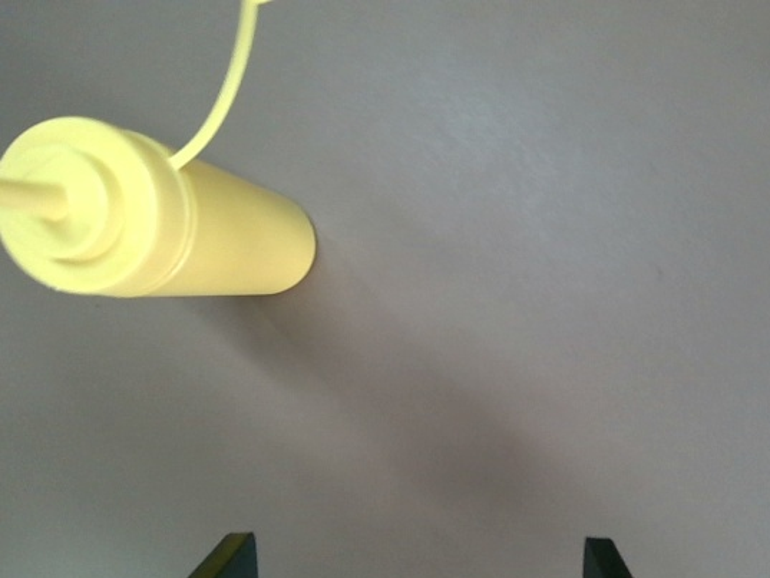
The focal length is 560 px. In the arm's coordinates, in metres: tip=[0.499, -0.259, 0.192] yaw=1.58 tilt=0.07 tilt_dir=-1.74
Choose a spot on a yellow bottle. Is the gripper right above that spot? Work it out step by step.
Yellow bottle: pixel (109, 214)
Where the gripper would land: (464, 408)
Error right in the picture ≈ -0.109 m
Error up in the picture ≈ 0.102 m
Picture right, in the arm's axes = (cos(yaw), sin(yaw)) = (cos(1.58), sin(1.58)) = (-0.009, 1.000)
Picture up, in the arm's axes = (-sin(yaw), cos(yaw)) = (-1.000, -0.009)
Move = error right × picture right + error up × picture up = -0.109 × (-0.009, 1.000) + 0.102 × (-1.000, -0.009) = (-0.101, -0.110) m
Goal = tip + move = (0.499, -0.259) + (-0.101, -0.110) = (0.398, -0.369) m
Length of the move = √((-0.101)² + (-0.110)²) = 0.149 m
Lined up (within 0.02 m)? 0.149 ≥ 0.02, so no
